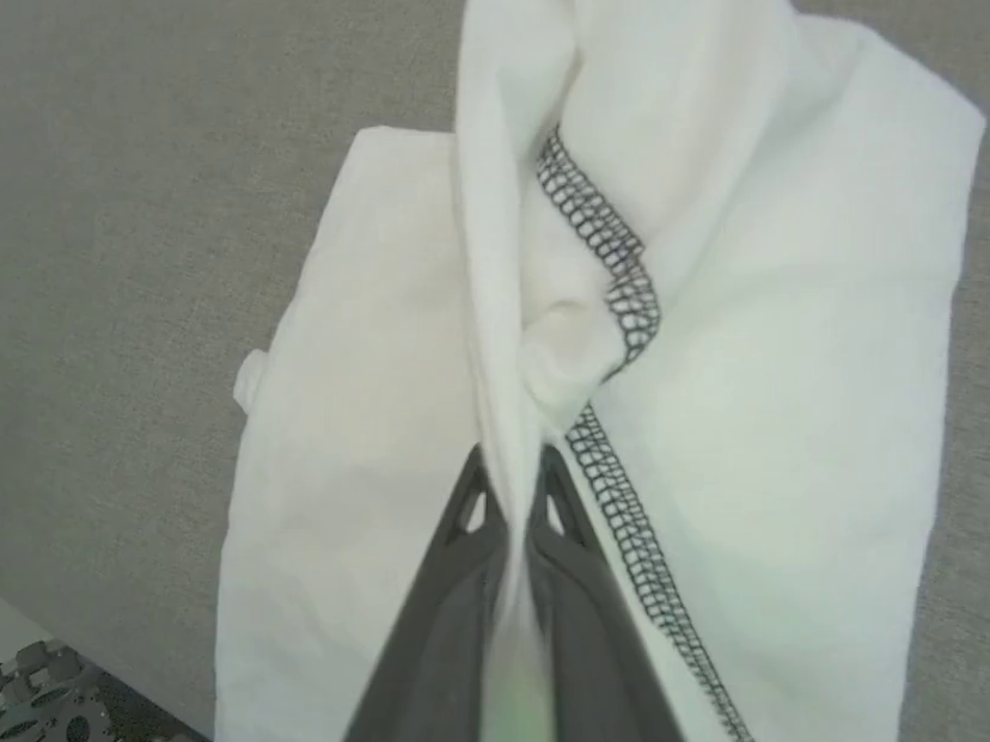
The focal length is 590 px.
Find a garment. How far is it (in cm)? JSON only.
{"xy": [655, 152], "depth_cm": 11.8}
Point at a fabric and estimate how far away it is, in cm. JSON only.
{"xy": [23, 289], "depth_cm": 29.4}
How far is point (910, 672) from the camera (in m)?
0.155
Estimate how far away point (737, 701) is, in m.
0.158
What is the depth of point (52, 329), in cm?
28.0
